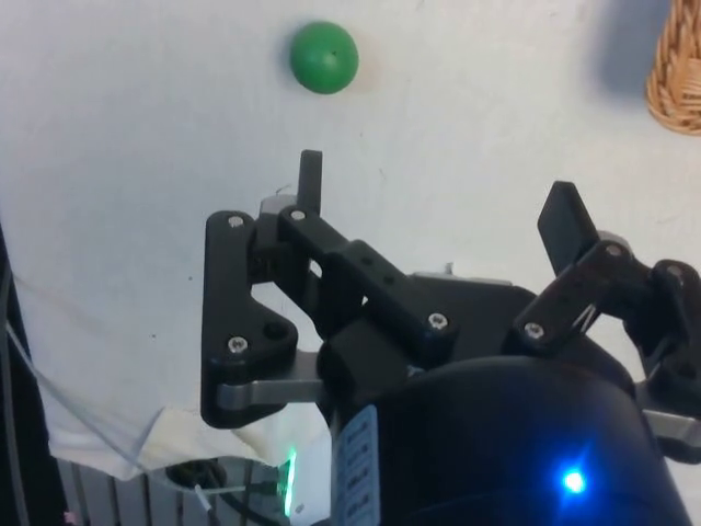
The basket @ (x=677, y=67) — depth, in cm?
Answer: The z-distance from the camera to the basket @ (x=677, y=67) is 38 centimeters.
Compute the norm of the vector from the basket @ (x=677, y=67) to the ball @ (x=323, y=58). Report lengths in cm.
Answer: The basket @ (x=677, y=67) and the ball @ (x=323, y=58) sit about 20 centimeters from each other.
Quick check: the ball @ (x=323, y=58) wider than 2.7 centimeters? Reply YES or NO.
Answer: YES
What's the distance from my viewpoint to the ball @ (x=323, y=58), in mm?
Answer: In camera coordinates, the ball @ (x=323, y=58) has a depth of 409 millimeters.
